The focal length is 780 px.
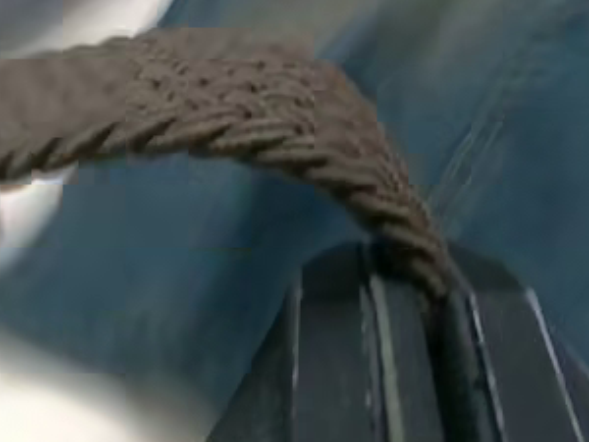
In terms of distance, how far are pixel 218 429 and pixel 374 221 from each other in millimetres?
24

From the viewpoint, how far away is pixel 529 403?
6.3cm

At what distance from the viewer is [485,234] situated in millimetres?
212

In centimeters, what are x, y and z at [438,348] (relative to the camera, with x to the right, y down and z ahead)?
(1.4, 1.2, 7.4)

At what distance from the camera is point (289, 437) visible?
2.48 inches

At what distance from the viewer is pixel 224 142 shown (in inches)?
2.87

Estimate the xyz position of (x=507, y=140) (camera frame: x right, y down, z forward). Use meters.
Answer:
(0.063, -0.024, 0.224)

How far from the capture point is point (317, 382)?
0.07 metres

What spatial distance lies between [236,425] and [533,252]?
0.487ft

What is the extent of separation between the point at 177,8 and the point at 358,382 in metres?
0.39

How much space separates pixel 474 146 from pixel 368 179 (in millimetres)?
163

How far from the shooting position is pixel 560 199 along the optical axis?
0.20 m

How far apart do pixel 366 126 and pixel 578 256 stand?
0.417 feet

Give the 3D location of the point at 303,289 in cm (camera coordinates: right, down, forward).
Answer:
(0.1, 0.7, 7.5)

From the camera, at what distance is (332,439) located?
2.42 inches

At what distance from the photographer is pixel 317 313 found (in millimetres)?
72

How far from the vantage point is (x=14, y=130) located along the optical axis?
73mm
